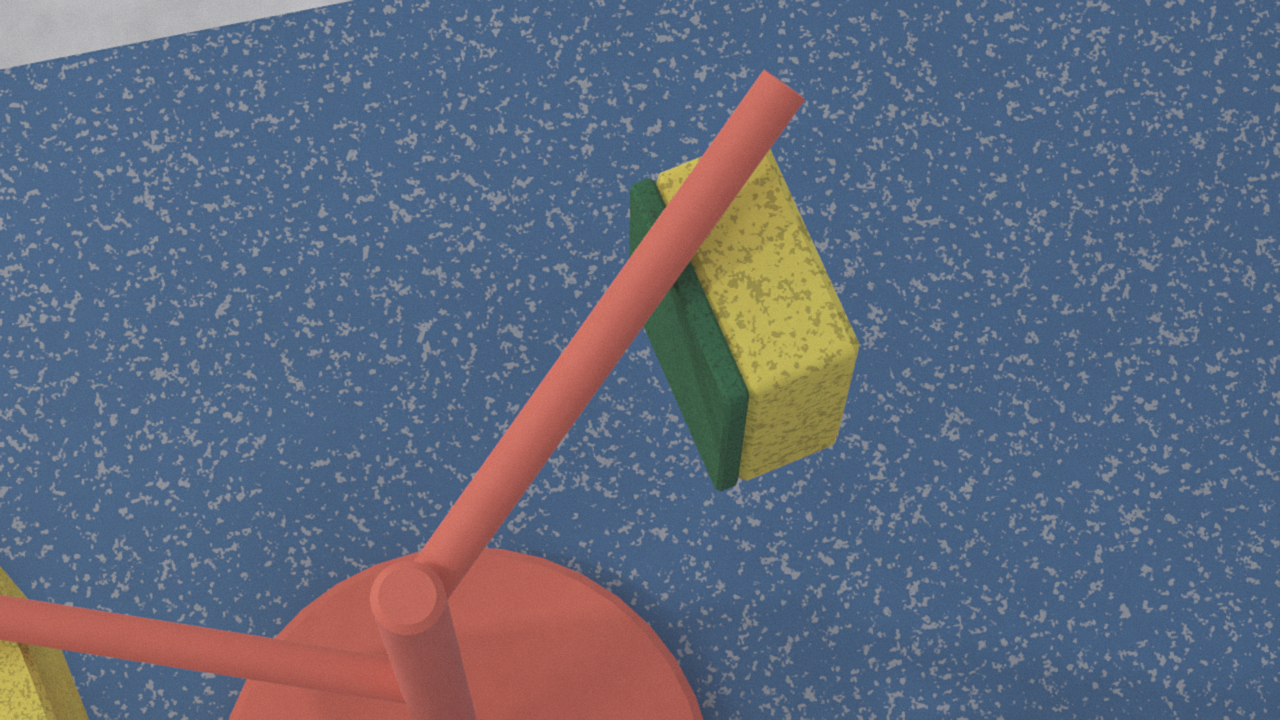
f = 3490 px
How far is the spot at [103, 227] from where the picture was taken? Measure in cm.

approximately 115 cm

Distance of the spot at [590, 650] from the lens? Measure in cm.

approximately 109 cm

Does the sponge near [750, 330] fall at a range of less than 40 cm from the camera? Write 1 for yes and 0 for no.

0

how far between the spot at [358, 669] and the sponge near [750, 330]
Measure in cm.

approximately 17 cm

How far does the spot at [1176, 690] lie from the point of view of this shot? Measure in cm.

approximately 111 cm

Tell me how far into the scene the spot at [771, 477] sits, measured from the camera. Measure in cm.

approximately 112 cm

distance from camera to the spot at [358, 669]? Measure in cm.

approximately 90 cm

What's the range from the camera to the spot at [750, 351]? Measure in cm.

approximately 80 cm

